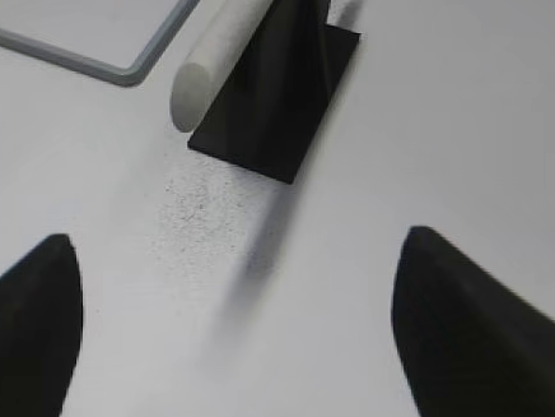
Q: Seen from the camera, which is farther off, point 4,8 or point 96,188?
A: point 4,8
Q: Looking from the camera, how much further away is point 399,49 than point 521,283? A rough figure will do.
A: approx. 0.10 m
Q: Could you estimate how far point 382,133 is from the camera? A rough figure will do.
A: approx. 0.44 m
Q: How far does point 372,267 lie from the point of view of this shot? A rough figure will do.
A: approx. 0.39 m
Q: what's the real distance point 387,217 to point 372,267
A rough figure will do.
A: approx. 0.04 m
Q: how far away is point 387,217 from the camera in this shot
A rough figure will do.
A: approx. 0.40 m
